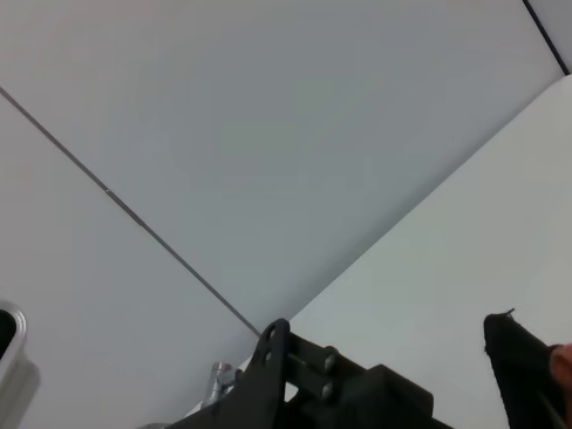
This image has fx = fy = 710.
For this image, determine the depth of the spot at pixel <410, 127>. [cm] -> 70.6 centimetres
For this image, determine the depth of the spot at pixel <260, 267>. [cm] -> 70.3 centimetres
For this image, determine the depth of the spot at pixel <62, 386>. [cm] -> 67.8 centimetres
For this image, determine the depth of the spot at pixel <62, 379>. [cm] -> 67.6 centimetres
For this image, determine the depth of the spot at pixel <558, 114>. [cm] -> 68.4 centimetres
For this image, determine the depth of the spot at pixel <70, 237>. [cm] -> 63.4 centimetres
